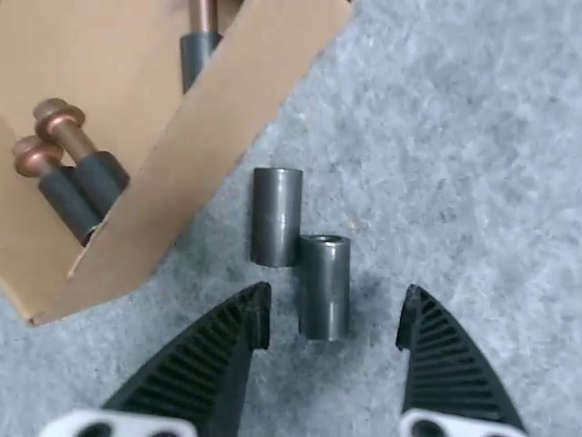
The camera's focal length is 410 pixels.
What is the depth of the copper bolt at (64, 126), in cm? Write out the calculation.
True size ≈ 3.3 cm
Edges: (35, 106), (95, 147)
Size in the image = √((95 − 35)² + (147 − 106)²) = 73 px
Depth = focal length × true size ÷ size in the image = 410 × 3.3 ÷ 73 = 18.5 cm
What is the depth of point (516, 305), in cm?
13.2
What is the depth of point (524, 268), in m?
0.130
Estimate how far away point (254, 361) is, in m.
0.172
